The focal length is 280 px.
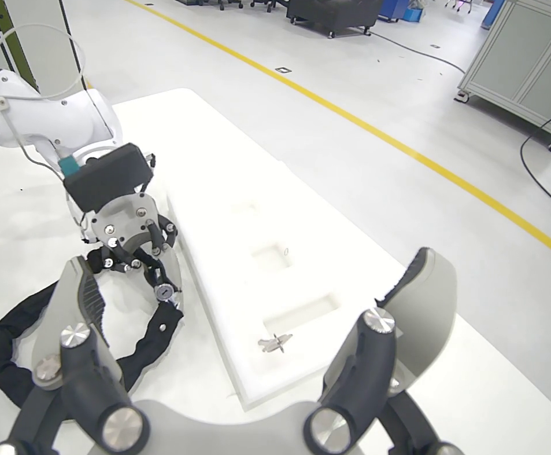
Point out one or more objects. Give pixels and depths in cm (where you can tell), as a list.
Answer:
- key (275, 344)
- foam tray (248, 304): 31.2 cm

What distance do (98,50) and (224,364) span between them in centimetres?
308.1

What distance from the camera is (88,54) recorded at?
2239mm

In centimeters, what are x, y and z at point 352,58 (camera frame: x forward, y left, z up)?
(304.2, -80.0, 176.8)

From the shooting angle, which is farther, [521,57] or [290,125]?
[521,57]

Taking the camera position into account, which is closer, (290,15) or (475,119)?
(475,119)

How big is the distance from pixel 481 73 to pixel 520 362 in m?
2.371

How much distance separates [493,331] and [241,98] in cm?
199.4

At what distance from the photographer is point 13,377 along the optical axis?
0.235 m

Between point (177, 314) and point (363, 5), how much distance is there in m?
4.547

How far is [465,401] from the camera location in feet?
1.037

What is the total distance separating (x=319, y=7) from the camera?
11.433ft

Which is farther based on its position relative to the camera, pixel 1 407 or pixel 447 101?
pixel 447 101

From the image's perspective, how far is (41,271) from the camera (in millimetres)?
331

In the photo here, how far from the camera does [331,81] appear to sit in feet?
8.286

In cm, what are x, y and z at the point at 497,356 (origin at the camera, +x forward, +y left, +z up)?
(35.7, -27.9, -16.2)

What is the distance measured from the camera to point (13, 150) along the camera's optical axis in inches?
18.67

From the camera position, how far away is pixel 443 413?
30.4cm
